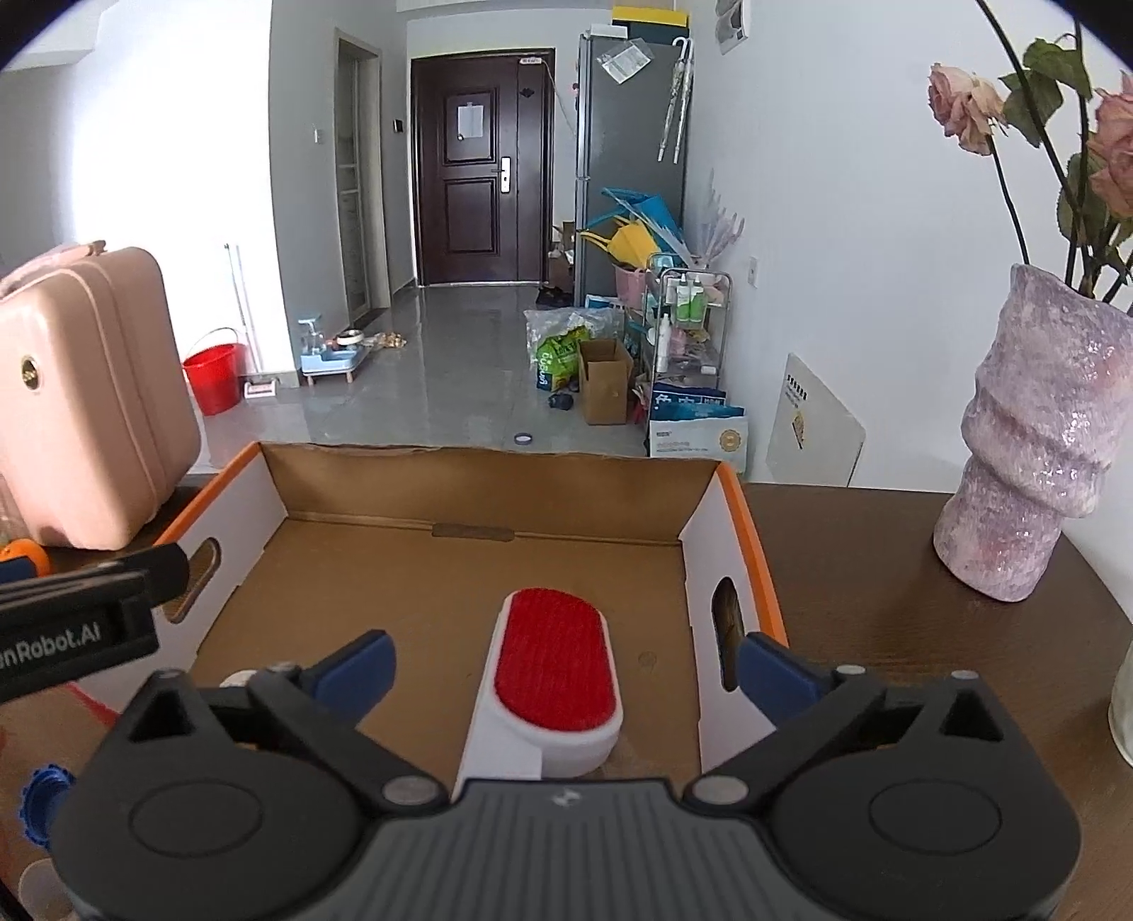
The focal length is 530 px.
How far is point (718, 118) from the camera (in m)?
1.590
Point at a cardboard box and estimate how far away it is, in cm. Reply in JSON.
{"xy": [603, 359], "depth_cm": 217.2}
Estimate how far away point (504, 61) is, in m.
2.981
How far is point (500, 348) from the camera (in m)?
2.872
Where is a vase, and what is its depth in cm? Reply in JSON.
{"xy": [1012, 420], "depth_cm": 24.9}
